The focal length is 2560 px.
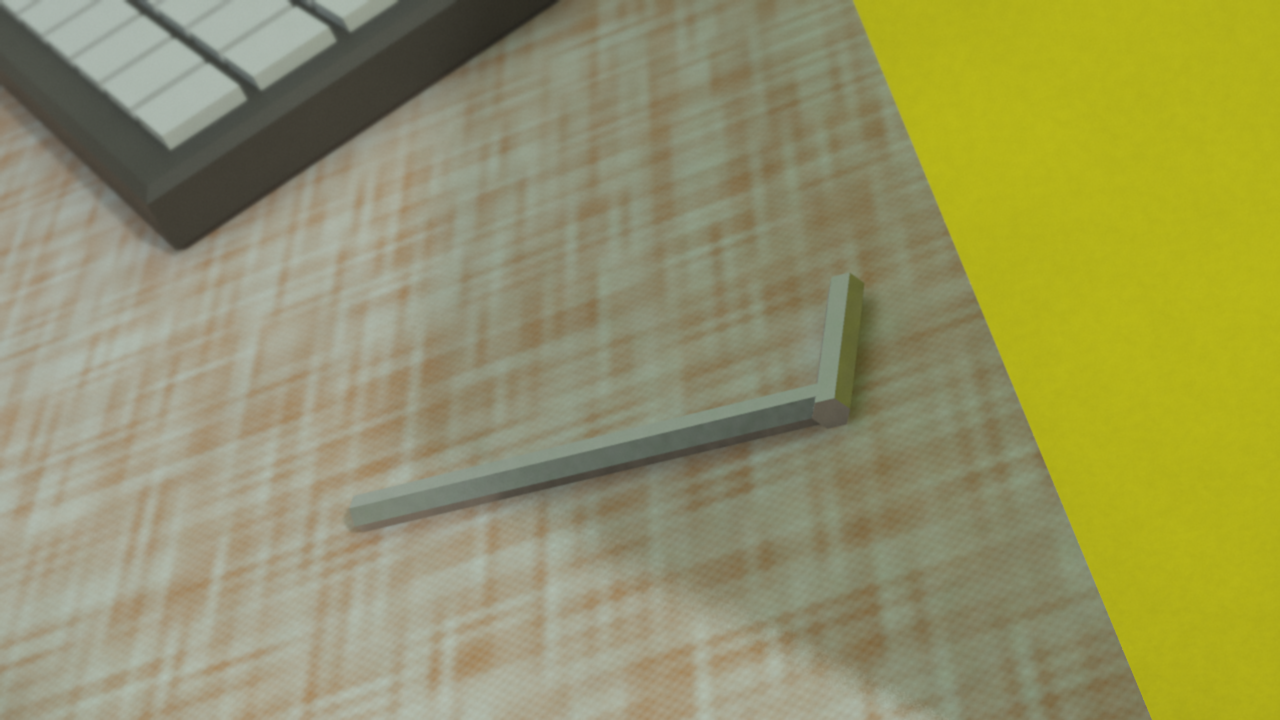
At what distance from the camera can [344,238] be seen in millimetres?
423

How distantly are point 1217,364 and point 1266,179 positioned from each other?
0.018m

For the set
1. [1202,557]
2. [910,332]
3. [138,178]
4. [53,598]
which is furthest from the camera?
[138,178]

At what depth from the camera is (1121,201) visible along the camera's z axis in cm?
20.6

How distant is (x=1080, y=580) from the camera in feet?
0.944

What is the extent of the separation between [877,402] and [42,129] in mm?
242

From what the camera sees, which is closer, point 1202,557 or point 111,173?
point 1202,557

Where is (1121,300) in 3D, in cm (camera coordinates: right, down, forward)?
(4.0, -0.5, 21.2)

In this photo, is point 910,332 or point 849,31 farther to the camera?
point 849,31

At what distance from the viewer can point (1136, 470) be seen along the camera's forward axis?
22.2 cm

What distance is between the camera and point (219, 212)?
442mm

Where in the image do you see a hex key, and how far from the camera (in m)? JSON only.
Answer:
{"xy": [644, 439], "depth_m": 0.336}

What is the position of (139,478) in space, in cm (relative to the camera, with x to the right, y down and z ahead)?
(-7.6, 1.8, 38.9)

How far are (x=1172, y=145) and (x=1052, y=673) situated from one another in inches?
3.56

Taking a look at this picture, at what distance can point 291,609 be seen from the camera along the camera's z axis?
346 mm

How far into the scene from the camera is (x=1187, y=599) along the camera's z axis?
230mm

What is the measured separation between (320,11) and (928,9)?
0.921ft

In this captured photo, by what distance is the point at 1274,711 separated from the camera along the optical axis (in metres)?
0.238
